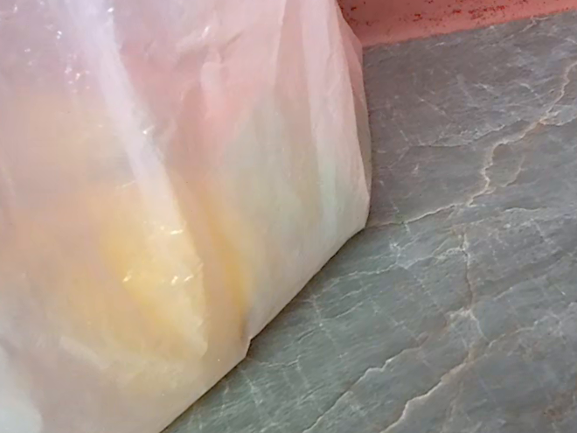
pixel x=3, y=8 observed depth: 168 millimetres
pixel x=327, y=173 observed depth: 250 millimetres
pixel x=5, y=193 observed depth: 174 millimetres
pixel x=197, y=296 observed depth: 216 millimetres
pixel x=372, y=394 observed depth: 239 millimetres
pixel x=21, y=324 observed depth: 191 millimetres
depth to pixel x=56, y=390: 205 millimetres
range pixel x=5, y=193 to pixel x=197, y=296: 65 millimetres
